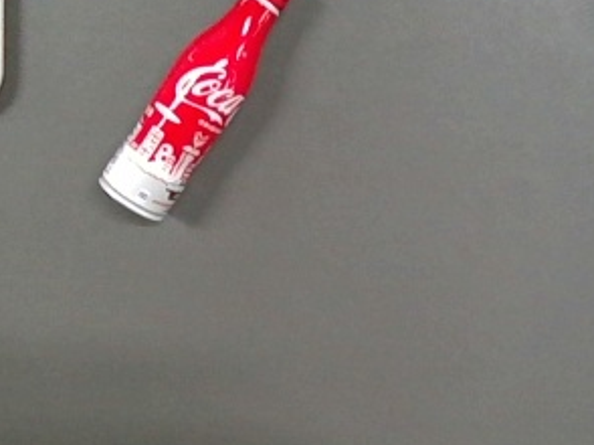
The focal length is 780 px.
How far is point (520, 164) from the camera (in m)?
0.564
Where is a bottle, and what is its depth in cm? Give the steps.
Location: (203, 92)
Opposite edges: (173, 69), (235, 111)
Size in the image = sqrt((235 - 173)^2 + (111 - 69)^2) = 75 px
True size ≈ 4.9 cm
Distance = focal length * true size / size in the image = 780 * 4.9 / 75 = 51.0 cm
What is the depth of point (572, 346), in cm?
58.8
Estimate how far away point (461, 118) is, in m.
0.559
